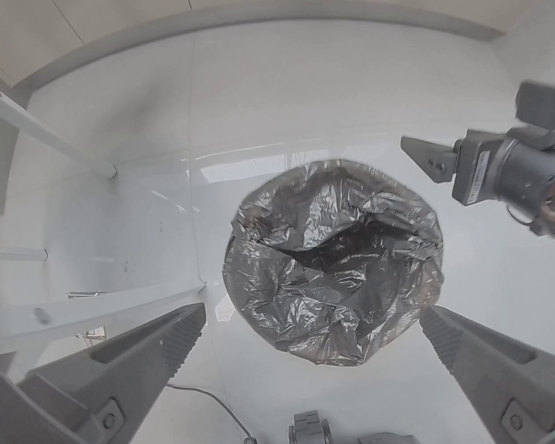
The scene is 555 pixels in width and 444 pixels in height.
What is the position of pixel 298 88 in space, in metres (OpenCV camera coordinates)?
(0.051, -0.362, 0.555)

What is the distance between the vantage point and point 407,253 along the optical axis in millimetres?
256

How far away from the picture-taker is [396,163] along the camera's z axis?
0.52m

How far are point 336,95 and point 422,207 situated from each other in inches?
17.49

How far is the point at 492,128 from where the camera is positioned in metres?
0.52

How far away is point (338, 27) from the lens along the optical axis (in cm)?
59.0

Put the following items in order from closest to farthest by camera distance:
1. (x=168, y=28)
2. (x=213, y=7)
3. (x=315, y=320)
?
(x=315, y=320) → (x=213, y=7) → (x=168, y=28)

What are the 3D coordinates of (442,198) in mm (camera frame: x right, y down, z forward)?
(428, -55, 498)

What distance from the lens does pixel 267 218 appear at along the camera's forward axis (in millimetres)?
247

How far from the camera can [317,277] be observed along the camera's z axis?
26.1 centimetres

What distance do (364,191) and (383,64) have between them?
588 millimetres

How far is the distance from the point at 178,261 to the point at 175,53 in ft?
2.08

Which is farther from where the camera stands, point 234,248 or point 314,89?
point 314,89

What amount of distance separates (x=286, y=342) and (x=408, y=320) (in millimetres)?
140

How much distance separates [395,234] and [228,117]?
0.49 meters

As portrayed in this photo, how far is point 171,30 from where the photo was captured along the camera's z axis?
1.924 feet

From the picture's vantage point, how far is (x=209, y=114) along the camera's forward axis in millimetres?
552

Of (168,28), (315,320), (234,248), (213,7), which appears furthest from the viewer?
(168,28)

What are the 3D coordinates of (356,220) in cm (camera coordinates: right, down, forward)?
(9.4, -0.1, 26.2)

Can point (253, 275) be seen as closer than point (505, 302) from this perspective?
Yes

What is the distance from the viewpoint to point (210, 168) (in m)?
0.53

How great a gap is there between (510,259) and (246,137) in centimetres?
82.8

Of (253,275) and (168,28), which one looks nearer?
(253,275)
